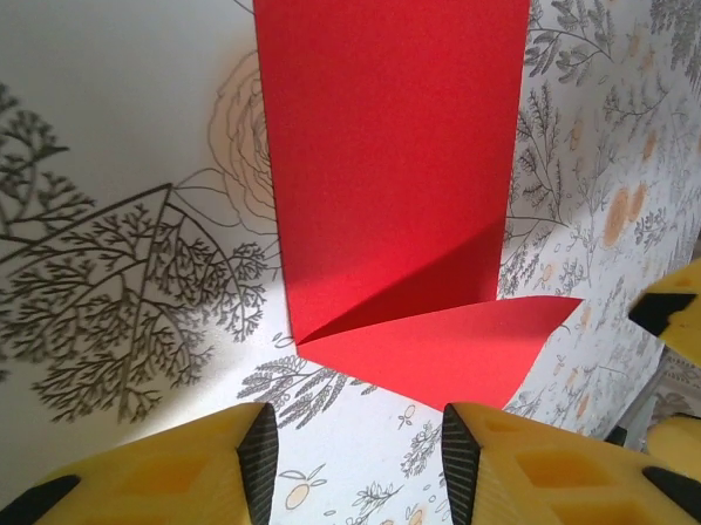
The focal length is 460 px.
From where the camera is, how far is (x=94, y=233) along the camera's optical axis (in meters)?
0.077

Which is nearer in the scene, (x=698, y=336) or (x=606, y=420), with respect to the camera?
(x=698, y=336)

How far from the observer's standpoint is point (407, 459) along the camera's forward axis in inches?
7.05

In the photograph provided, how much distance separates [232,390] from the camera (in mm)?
108

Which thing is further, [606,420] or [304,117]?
[606,420]

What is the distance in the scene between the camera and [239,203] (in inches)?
3.75

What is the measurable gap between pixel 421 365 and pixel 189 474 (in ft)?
0.338

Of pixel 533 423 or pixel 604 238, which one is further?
pixel 604 238

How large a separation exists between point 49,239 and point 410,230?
0.094m

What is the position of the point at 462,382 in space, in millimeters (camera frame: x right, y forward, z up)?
(45, 182, -48)

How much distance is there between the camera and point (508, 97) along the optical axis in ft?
0.513

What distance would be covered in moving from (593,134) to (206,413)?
0.706 feet

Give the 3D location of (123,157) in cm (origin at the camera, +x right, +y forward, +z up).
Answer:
(-3.9, 7.7, 1.8)

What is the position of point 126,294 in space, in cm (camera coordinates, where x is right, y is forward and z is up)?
(-4.1, 8.4, -0.6)

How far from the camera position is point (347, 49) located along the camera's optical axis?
103 millimetres

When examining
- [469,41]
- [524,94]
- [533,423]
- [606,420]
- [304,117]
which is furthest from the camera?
[606,420]

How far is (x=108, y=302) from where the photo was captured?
8.2 centimetres

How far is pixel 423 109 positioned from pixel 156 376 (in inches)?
3.77

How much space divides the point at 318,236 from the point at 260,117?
3.2 cm

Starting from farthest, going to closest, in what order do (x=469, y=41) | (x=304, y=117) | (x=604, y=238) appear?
(x=604, y=238), (x=469, y=41), (x=304, y=117)

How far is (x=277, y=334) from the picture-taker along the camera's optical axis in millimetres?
113

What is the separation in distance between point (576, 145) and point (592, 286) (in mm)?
117

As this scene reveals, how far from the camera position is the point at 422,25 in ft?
0.385
